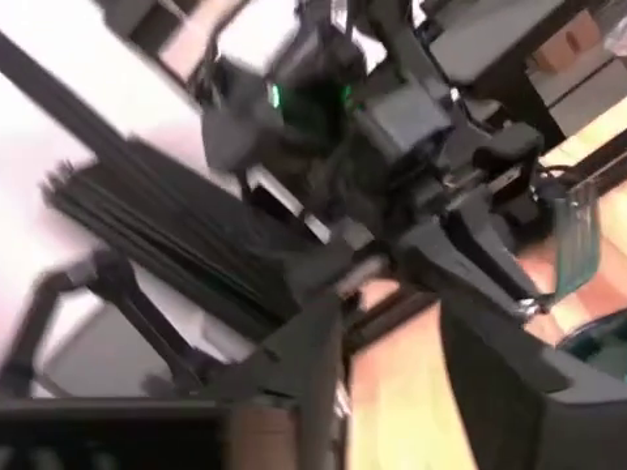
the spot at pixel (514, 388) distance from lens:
6.5 cm.
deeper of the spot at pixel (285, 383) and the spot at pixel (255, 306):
The spot at pixel (255, 306).
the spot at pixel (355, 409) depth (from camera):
62.6 cm.
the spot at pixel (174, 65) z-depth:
348.8 cm.
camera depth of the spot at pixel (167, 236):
315.0 cm.
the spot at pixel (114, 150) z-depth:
59.6 cm.
